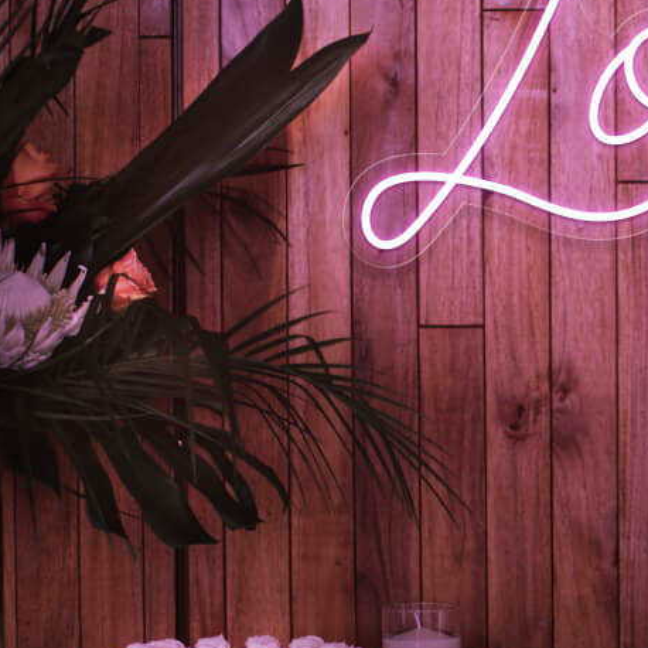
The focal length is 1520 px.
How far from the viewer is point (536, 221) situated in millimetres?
2490

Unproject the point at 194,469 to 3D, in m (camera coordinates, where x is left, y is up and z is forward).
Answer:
(0.17, -0.19, 2.01)

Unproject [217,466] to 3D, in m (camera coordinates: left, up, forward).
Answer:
(0.17, -0.23, 2.41)

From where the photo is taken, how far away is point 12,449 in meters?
2.29

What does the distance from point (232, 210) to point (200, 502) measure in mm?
491

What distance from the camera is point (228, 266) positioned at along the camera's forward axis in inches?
100

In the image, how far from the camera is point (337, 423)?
252cm

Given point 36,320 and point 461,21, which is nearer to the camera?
point 36,320

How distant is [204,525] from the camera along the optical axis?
2529 millimetres

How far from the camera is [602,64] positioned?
2.50m

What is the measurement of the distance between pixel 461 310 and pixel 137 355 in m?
0.63

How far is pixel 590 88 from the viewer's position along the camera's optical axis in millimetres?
2496

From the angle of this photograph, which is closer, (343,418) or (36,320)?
(36,320)

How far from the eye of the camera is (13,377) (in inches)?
78.8

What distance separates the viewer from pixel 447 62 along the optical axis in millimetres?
2520

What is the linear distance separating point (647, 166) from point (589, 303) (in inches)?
9.5

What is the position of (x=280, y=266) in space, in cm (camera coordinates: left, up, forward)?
(7, 9, 254)

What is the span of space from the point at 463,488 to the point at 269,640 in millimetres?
448

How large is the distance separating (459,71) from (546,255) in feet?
1.10

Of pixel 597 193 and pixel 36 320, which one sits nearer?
pixel 36 320

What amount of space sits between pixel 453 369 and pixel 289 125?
1.59 ft
